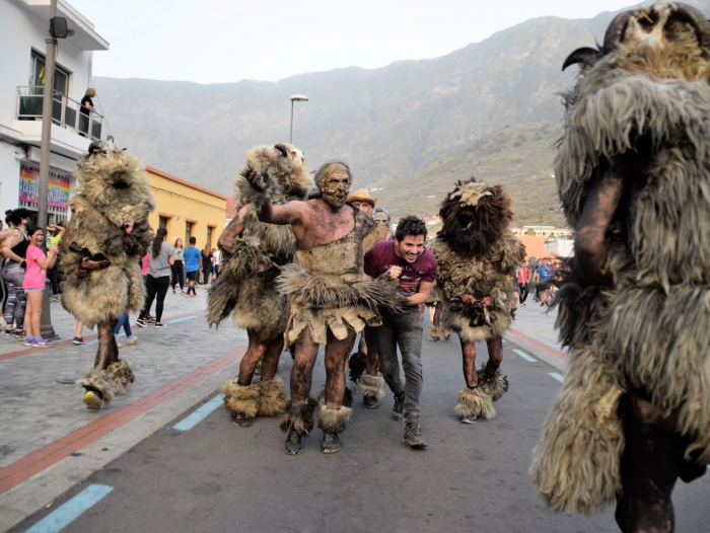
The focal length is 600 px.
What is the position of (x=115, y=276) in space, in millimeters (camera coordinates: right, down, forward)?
(-2288, 92, 5762)

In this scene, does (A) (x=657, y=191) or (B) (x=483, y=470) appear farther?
(B) (x=483, y=470)

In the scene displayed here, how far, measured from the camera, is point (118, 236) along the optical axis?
5730 mm

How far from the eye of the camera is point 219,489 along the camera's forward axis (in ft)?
12.7

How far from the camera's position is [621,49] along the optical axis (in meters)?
2.25

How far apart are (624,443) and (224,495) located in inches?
99.5

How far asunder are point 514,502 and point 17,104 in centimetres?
1914

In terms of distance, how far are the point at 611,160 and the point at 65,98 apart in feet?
71.7

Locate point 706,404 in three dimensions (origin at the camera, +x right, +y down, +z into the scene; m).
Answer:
(1.12, 0.44, 1.92)

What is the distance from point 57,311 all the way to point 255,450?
10792 mm

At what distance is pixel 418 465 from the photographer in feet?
14.7

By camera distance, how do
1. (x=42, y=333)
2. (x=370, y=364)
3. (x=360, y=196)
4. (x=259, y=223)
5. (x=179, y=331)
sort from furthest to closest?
(x=179, y=331) > (x=42, y=333) > (x=360, y=196) > (x=370, y=364) > (x=259, y=223)

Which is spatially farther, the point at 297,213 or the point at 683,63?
the point at 297,213

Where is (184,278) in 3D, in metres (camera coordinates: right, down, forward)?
(-6.93, 0.47, 24.50)

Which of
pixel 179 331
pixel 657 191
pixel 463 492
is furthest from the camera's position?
pixel 179 331

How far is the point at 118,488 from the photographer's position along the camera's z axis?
3.79m

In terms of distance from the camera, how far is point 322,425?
185 inches

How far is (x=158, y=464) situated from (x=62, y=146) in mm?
17162

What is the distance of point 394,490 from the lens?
3945mm

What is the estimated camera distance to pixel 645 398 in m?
2.13

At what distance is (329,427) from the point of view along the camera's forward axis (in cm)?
469

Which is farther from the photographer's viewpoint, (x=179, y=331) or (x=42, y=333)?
(x=179, y=331)

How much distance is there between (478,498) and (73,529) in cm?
239
